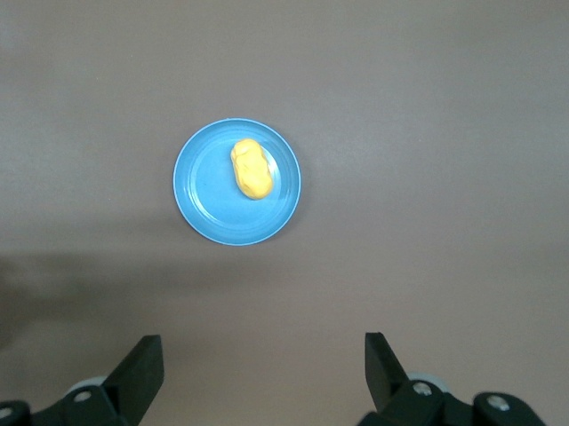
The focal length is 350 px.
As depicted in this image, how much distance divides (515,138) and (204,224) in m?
0.532

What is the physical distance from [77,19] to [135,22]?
87mm

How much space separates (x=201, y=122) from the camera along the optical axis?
544mm

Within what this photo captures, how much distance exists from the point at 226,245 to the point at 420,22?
1.557ft

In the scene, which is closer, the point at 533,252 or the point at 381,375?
the point at 381,375

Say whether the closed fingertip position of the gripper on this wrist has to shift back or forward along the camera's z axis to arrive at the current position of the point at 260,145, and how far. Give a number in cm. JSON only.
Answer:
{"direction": "forward", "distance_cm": 38.1}

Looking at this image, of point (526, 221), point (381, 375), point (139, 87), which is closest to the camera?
point (381, 375)

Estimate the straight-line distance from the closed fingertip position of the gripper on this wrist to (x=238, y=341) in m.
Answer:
0.455

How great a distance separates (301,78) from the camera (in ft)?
1.782

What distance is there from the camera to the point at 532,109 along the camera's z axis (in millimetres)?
564

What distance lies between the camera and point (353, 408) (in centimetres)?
60.8

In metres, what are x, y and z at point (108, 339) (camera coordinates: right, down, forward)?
(-0.301, 0.211, 0.575)

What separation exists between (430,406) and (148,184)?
53.4cm

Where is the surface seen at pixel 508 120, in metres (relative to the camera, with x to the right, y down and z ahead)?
(0.367, -0.156, 0.564)

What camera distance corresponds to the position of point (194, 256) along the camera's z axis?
0.566 metres

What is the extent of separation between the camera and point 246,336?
0.585 meters

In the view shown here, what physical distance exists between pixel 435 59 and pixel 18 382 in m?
0.875

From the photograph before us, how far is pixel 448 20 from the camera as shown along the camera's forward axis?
0.543m

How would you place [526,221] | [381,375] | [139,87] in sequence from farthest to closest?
1. [526,221]
2. [139,87]
3. [381,375]

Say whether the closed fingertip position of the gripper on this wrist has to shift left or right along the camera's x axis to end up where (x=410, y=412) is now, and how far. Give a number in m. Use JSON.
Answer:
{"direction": "right", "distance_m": 0.045}

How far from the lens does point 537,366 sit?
615mm

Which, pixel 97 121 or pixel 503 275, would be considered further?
pixel 503 275

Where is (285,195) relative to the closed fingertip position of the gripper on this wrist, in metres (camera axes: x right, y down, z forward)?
(0.010, -0.090, 0.387)

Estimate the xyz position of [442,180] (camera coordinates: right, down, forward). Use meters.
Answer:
(0.259, -0.056, 0.571)

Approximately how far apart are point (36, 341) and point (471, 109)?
2.688 ft

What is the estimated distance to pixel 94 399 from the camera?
10.1 cm
